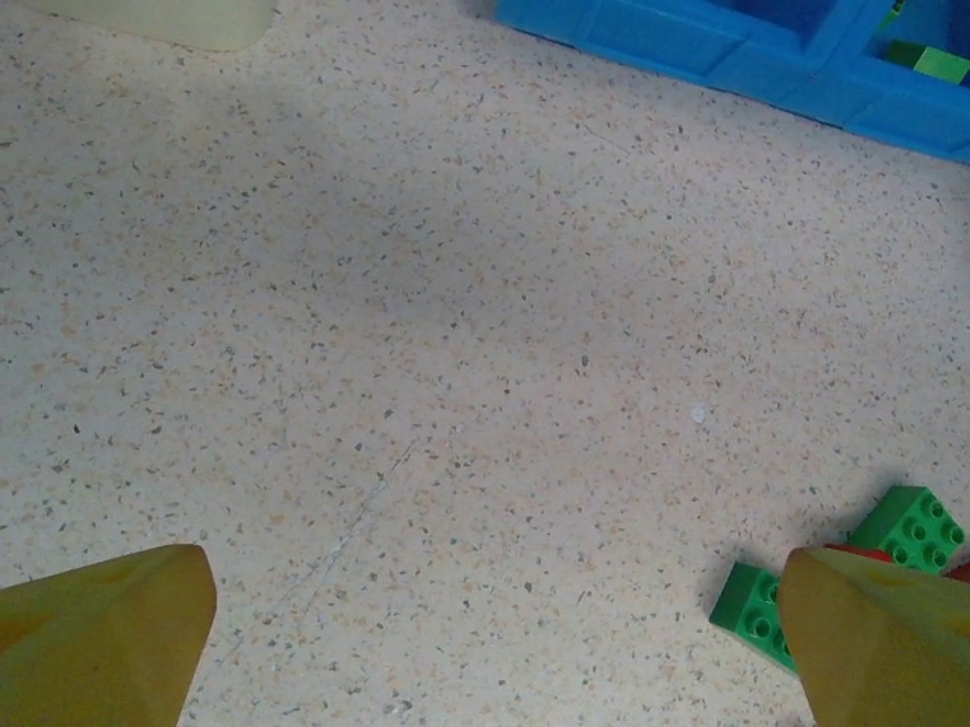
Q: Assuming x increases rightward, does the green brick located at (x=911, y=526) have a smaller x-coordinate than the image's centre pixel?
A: no
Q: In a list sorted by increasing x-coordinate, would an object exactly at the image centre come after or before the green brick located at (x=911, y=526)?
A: before
